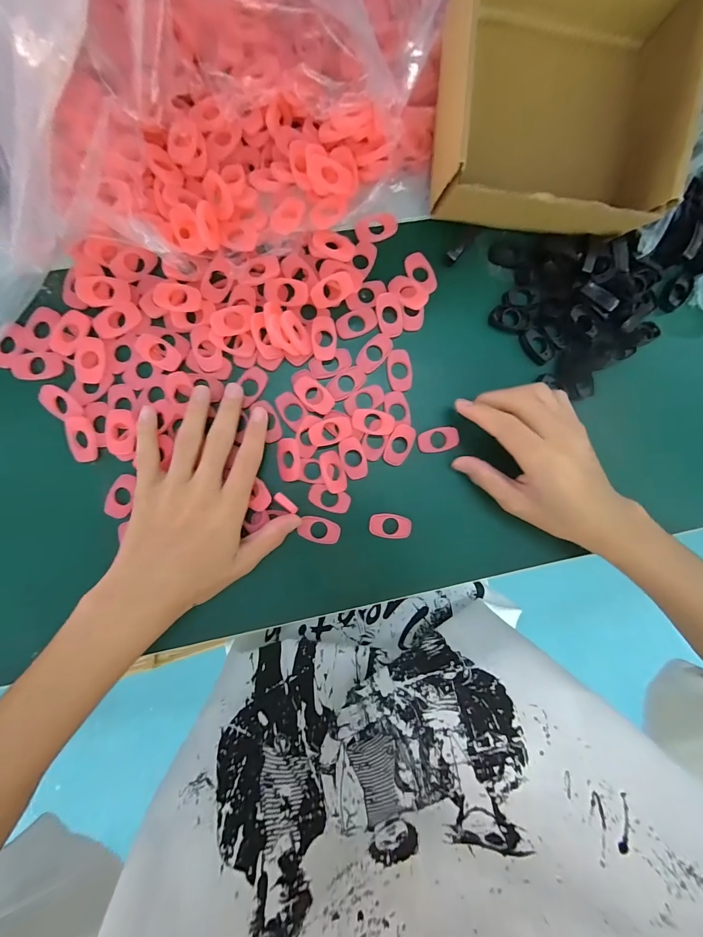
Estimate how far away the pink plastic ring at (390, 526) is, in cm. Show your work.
Opposite edges: (368, 524), (411, 528)
Actual size ≈ 3.4 cm
Size in pixels = sqrt((411 - 368)^2 + (528 - 524)^2) = 43 px
Focal length ≈ 340 px
Distance from the camera = focal length * actual size / size in pixels = 340 * 3.4 / 43 = 26.9 cm
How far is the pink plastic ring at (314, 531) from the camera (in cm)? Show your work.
Opposite edges: (300, 524), (339, 536)
Actual size ≈ 3.2 cm
Size in pixels = sqrt((339 - 300)^2 + (536 - 524)^2) = 41 px
Distance from the camera = focal length * actual size / size in pixels = 340 * 3.2 / 41 = 26.5 cm
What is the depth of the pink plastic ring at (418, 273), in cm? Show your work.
Opposite edges: (410, 254), (431, 294)
Actual size ≈ 3.5 cm
Size in pixels = sqrt((431 - 410)^2 + (294 - 254)^2) = 45 px
Distance from the camera = focal length * actual size / size in pixels = 340 * 3.5 / 45 = 26.4 cm
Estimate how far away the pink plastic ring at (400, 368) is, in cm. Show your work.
Opposite edges: (398, 348), (401, 392)
Actual size ≈ 3.4 cm
Size in pixels = sqrt((401 - 398)^2 + (392 - 348)^2) = 44 px
Distance from the camera = focal length * actual size / size in pixels = 340 * 3.4 / 44 = 26.3 cm
